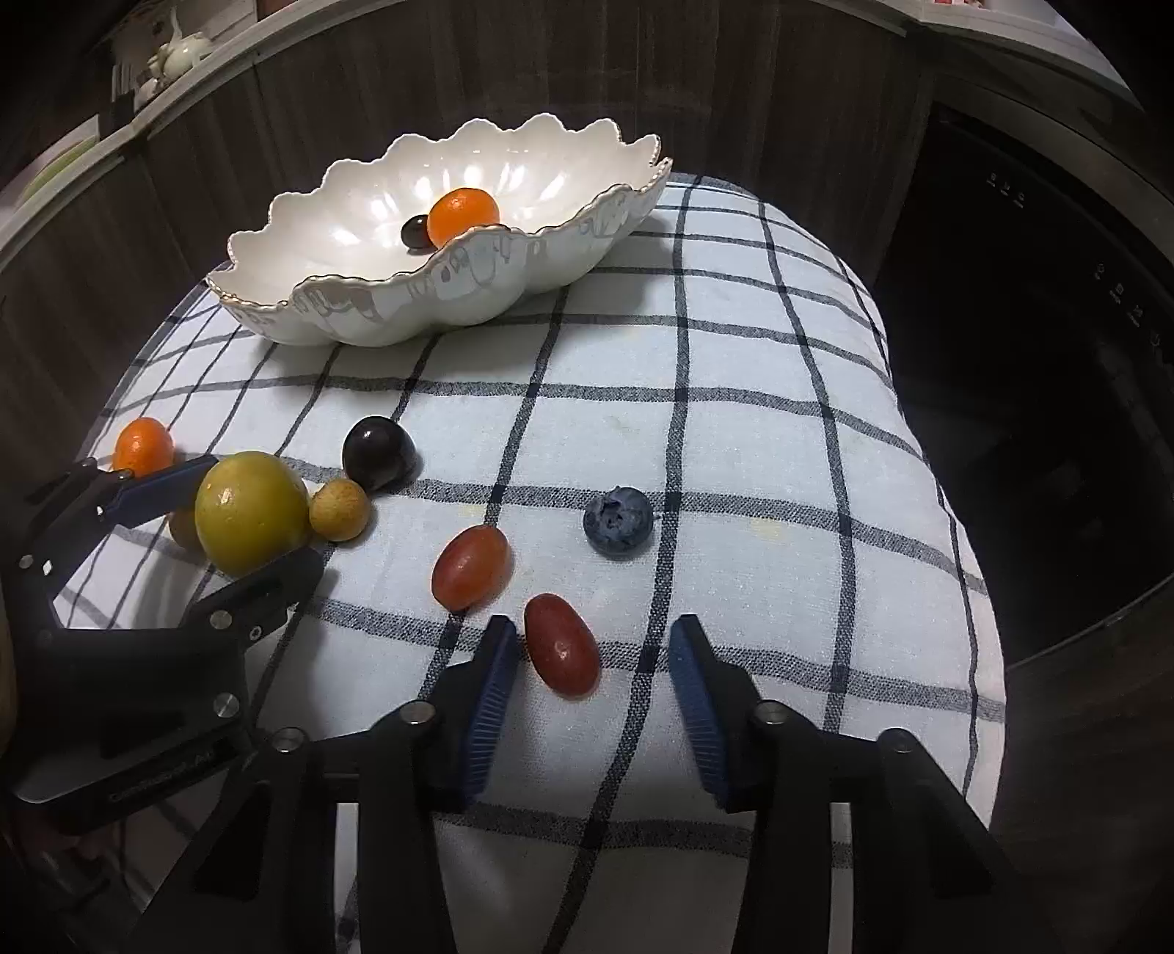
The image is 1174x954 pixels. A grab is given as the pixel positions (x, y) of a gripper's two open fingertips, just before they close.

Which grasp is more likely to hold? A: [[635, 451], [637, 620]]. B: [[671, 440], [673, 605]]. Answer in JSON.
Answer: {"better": "A", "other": "slips"}

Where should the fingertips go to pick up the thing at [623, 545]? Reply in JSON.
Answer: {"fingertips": [[617, 589], [622, 473]]}

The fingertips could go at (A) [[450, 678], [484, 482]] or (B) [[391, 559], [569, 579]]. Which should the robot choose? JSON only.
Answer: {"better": "A", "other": "blocked"}

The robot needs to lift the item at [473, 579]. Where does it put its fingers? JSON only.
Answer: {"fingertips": [[414, 625], [533, 519]]}

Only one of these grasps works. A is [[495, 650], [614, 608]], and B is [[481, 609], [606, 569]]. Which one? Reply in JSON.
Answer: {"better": "A", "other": "blocked"}

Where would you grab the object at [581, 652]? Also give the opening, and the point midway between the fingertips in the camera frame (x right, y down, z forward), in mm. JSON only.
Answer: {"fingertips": [[492, 669], [629, 622]], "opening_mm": 41, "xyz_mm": [-9, 39, 122]}

